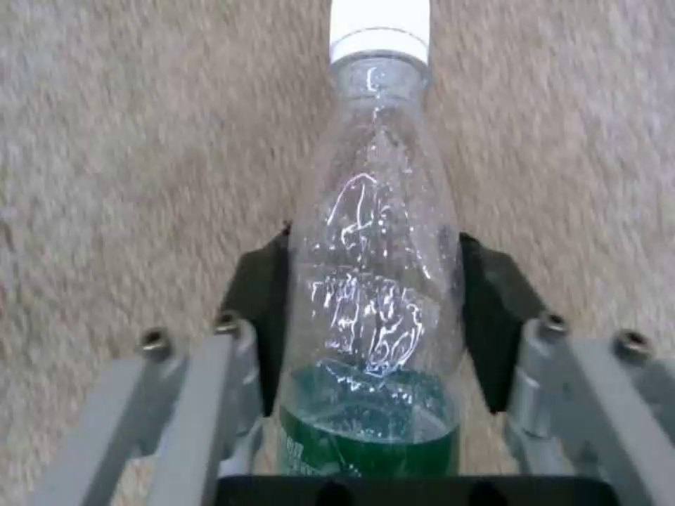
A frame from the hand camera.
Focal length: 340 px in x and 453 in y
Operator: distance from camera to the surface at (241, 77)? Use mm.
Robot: approx. 139 mm
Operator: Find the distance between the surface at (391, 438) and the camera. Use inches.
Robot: approx. 3.5 in
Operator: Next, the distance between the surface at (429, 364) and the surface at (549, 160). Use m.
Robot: approx. 0.097 m
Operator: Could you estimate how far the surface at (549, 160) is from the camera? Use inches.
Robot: approx. 5.8 in
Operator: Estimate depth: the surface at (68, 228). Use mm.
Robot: approx. 137 mm
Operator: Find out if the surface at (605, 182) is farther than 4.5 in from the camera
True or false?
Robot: true
